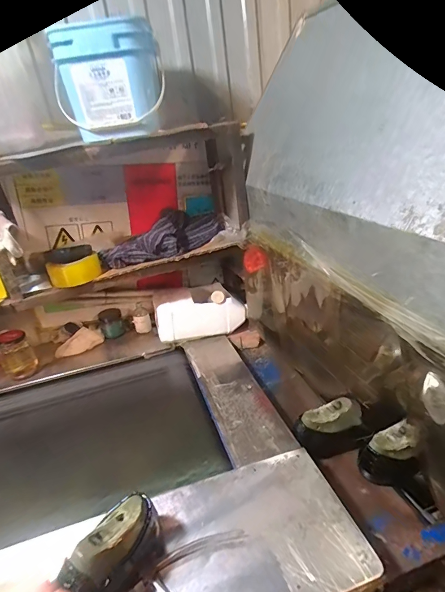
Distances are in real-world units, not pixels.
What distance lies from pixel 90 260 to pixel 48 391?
38.3 cm

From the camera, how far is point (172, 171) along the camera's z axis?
1.16 meters

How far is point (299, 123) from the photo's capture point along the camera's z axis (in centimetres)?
72.3

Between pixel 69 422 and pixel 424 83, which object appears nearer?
pixel 424 83

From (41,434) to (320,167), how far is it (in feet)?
2.85

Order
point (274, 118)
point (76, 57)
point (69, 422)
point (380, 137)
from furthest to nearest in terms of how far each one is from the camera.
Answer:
point (69, 422) > point (274, 118) > point (76, 57) > point (380, 137)

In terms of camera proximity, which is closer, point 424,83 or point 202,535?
point 424,83

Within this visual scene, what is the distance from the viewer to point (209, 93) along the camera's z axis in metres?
1.16

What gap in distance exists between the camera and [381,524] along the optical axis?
2.043 feet

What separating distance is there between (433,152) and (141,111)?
0.66 m

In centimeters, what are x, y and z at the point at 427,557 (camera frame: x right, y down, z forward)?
(31.7, 40.5, 55.4)

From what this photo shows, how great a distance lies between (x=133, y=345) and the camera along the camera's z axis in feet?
3.75

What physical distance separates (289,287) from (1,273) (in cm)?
68.8

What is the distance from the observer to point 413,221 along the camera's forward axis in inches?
17.62

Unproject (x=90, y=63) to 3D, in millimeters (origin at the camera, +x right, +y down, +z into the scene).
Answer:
(-263, -462, 713)

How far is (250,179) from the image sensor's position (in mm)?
920

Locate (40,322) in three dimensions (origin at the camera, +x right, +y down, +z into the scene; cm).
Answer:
(-58.7, 8.6, 115.5)

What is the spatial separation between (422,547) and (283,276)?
589 millimetres

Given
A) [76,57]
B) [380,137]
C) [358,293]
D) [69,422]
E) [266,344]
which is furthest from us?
[266,344]

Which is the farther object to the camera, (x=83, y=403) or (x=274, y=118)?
(x=83, y=403)

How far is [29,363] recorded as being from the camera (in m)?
1.08

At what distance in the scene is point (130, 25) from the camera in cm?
71.4

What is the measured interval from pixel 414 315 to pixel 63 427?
32.30 inches
